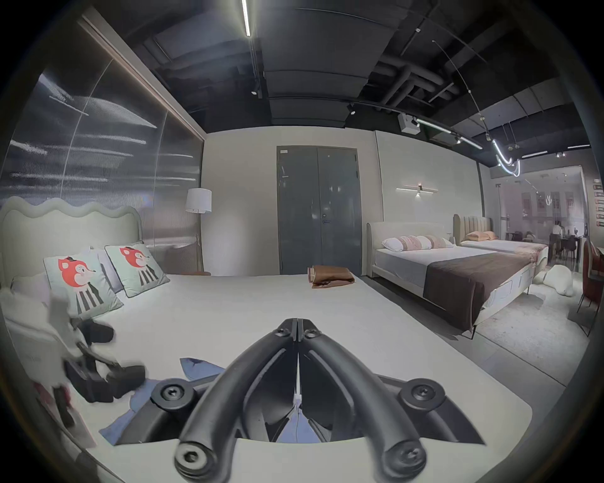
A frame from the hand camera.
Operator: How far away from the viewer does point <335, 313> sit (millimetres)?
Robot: Approx. 712 millimetres
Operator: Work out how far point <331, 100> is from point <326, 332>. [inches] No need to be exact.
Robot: Approx. 113 inches
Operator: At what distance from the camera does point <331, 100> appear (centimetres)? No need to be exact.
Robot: Approx. 209 centimetres
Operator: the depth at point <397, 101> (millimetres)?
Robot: Approx. 2507 millimetres
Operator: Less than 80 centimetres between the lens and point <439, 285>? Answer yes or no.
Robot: No
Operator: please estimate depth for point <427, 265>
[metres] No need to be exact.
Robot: Approx. 1.53 metres
